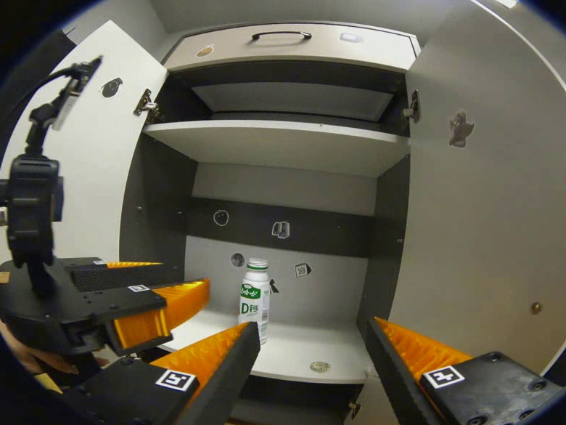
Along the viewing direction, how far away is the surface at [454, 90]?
15.8 centimetres.
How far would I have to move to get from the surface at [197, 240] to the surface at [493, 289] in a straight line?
61.6 centimetres.
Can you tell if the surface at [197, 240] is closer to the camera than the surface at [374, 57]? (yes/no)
No.
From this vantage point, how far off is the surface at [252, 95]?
50.3 centimetres.
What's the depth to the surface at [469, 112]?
14.1 centimetres.
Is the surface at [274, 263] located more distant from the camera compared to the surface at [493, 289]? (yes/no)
Yes.
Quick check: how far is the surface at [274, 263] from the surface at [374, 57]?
55.7 centimetres.
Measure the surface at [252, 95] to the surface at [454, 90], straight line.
46.6 centimetres.
